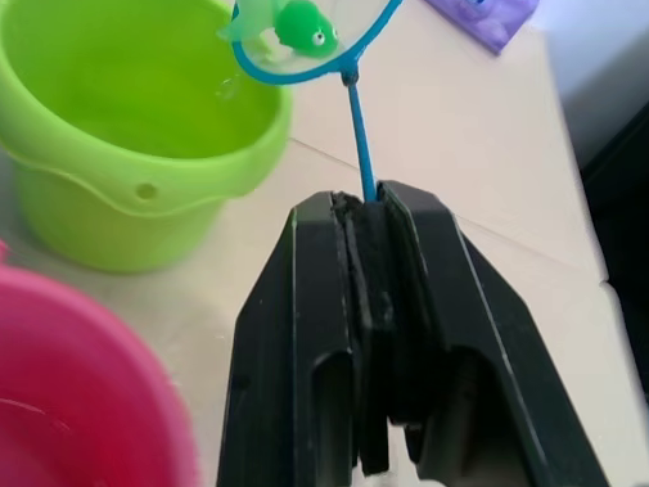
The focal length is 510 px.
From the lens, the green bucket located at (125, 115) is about 242 millimetres away.
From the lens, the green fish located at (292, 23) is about 166 millimetres away.
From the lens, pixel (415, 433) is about 70 millimetres away.
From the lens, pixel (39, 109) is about 152 millimetres away.
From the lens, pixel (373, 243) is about 73 millimetres away.
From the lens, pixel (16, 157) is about 161 millimetres away.
